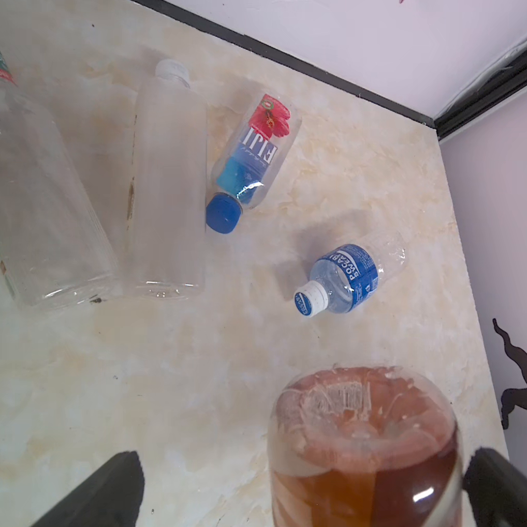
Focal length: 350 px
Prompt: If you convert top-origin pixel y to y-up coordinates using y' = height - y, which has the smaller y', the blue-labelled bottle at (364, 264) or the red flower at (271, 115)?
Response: the blue-labelled bottle

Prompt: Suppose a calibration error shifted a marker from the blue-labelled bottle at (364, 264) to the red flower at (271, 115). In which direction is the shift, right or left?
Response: left

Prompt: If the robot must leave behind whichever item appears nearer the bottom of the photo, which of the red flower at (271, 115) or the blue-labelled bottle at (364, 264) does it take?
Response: the red flower

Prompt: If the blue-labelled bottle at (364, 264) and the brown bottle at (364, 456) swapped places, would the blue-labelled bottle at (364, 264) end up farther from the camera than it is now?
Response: no

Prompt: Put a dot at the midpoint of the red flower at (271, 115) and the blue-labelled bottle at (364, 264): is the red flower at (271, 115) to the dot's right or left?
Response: left

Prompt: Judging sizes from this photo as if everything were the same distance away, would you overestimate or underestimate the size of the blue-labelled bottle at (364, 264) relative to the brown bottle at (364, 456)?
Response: underestimate

